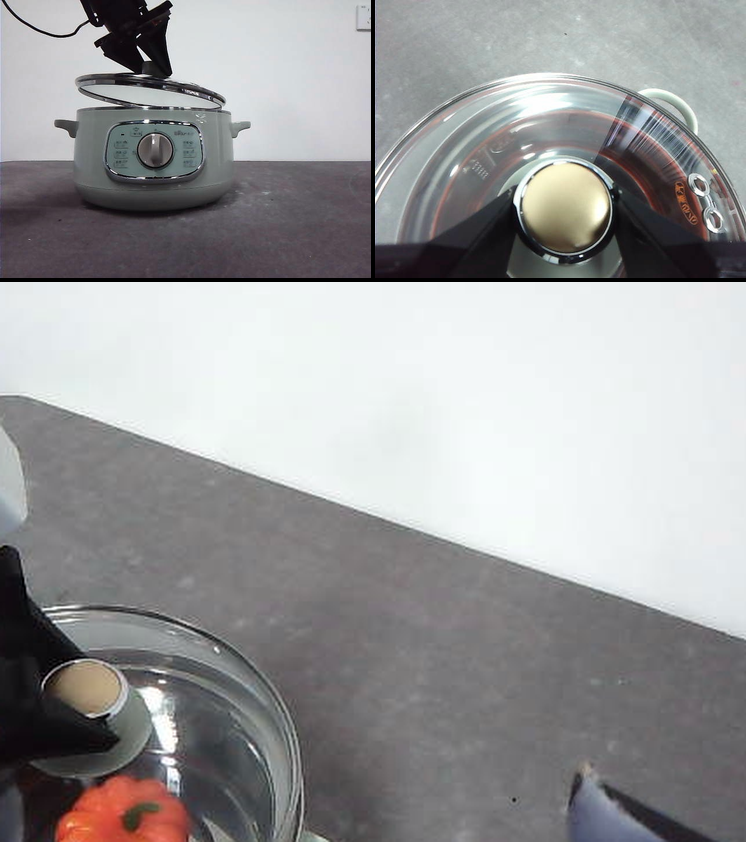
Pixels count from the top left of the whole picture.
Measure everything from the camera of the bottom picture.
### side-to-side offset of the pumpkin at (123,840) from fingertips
My estimate is 0.099 metres left.

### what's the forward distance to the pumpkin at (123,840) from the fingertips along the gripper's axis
0.263 metres forward.

